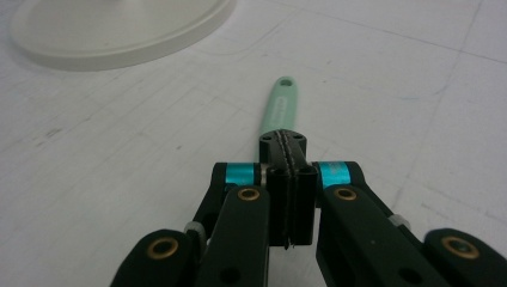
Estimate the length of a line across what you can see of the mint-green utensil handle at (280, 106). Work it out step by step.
Physical size ~ 1.8 cm
Edge pixels: (267, 104), (295, 110)
Size in the image = sqrt((295 - 267)**2 + (110 - 104)**2) = 29 px
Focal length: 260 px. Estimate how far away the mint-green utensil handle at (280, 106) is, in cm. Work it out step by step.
Distance = focal length * physical size / size in the image = 260 * 1.8 / 29 = 16.1 cm
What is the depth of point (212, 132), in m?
0.16
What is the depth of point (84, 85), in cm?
19.0
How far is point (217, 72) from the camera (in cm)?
19.0
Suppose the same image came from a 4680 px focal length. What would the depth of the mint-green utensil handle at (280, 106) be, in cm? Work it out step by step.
Distance = focal length * physical size / size in the image = 4680 * 1.8 / 29 = 290.5 cm
